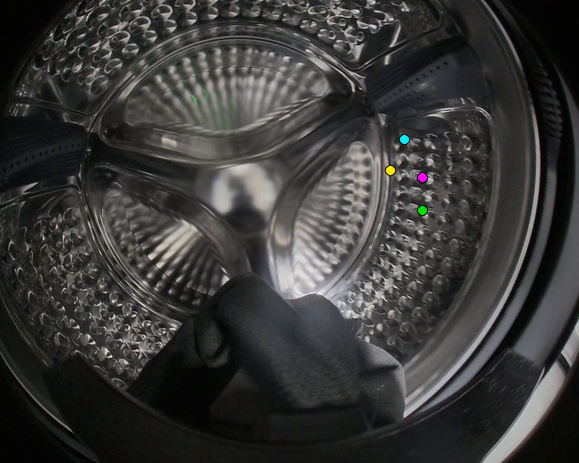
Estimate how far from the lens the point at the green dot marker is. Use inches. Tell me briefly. Estimated at 6.8 inches.
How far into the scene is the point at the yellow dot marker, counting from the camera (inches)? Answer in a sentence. I'd estimate 8.3 inches.
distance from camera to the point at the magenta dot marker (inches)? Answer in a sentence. That's 6.5 inches.
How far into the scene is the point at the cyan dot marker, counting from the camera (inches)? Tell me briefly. About 6.7 inches from the camera.
